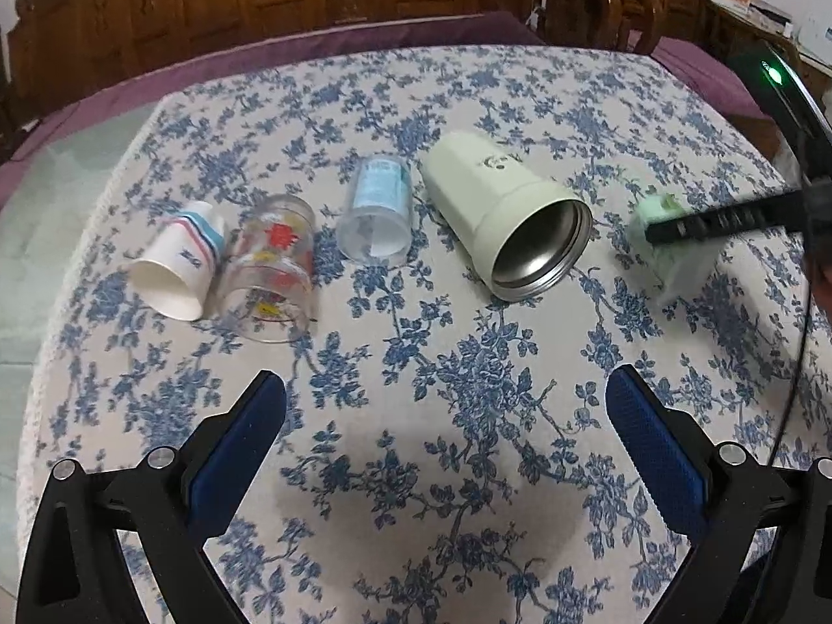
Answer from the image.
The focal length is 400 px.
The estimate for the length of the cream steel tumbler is 151 mm.
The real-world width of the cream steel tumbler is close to 75 mm.
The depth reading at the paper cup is 251 mm.
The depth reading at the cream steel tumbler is 254 mm.
